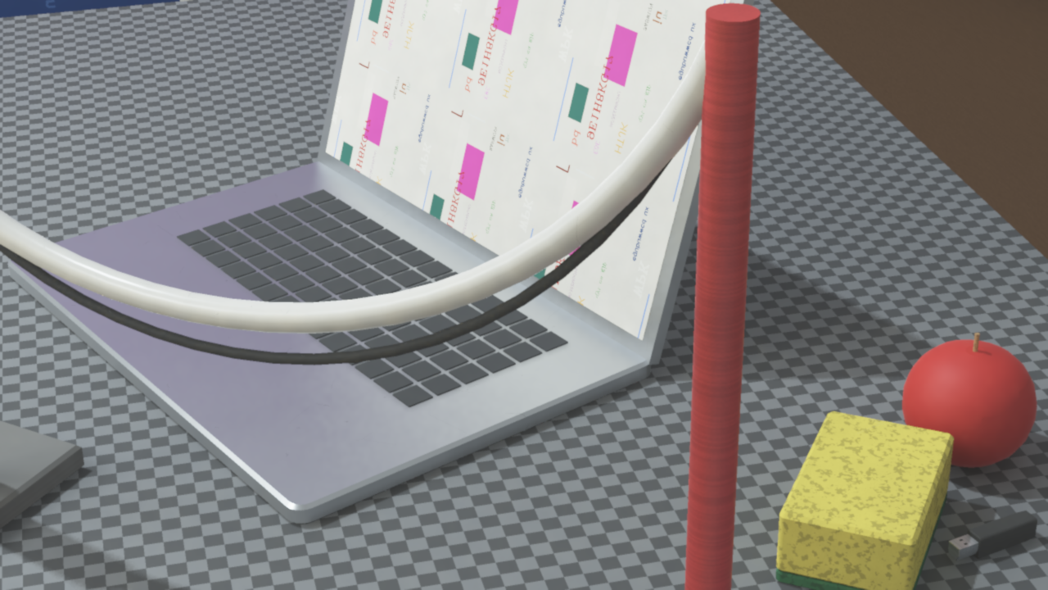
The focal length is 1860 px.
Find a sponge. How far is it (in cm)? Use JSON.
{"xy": [864, 506], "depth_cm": 87.7}
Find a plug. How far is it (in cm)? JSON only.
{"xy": [995, 536], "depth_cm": 90.3}
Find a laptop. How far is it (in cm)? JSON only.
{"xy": [412, 207], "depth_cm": 121.6}
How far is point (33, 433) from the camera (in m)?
0.99
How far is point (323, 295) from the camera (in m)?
1.12
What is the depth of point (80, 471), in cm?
98.3
